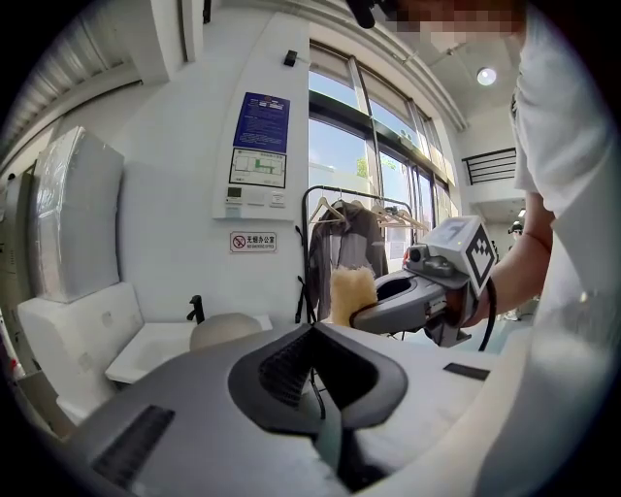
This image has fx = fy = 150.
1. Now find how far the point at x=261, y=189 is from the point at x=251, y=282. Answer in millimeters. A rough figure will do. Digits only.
507
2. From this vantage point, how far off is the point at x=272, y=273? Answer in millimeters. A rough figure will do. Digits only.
798
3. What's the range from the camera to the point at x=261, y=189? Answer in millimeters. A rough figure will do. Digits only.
724
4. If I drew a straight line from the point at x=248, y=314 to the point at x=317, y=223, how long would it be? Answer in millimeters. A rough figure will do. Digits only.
680
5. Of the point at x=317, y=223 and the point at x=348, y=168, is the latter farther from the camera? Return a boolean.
true
